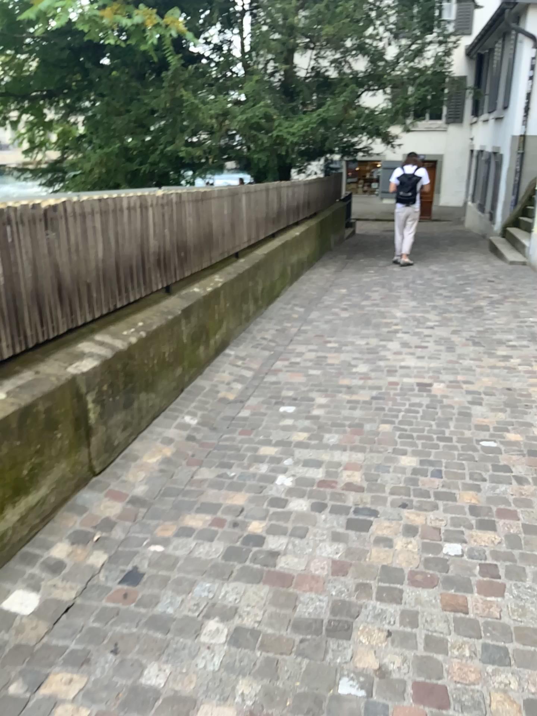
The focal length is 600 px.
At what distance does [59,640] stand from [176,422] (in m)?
1.76

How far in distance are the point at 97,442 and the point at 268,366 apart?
1.97 meters

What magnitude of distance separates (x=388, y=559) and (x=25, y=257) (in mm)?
1848

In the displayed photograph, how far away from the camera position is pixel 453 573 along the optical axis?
7.02 feet

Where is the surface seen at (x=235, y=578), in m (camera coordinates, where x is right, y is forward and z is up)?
(-0.12, 2.15, -0.83)

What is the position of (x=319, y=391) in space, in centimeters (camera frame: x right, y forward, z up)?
(35, 403, -28)

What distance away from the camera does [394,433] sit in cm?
334

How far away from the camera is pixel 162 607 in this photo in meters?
2.02

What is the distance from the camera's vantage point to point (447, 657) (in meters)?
1.78

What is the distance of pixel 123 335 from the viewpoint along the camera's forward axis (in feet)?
10.3

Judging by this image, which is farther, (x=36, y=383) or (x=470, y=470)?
(x=470, y=470)

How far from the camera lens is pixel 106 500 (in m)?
2.66

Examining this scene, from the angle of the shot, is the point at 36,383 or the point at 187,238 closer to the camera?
the point at 36,383

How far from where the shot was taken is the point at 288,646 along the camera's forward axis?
183 cm

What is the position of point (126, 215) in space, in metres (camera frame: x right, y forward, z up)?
(-0.78, 3.29, 0.74)

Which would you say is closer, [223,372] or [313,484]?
[313,484]

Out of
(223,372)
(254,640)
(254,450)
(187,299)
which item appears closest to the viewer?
(254,640)

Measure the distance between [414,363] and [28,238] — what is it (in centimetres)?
306

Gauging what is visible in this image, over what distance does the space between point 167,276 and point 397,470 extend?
6.66 ft

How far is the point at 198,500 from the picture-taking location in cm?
269

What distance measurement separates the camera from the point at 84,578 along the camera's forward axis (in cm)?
216

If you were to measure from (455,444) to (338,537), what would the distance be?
1.09m

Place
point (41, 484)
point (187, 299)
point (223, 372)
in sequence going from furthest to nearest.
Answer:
point (223, 372) → point (187, 299) → point (41, 484)
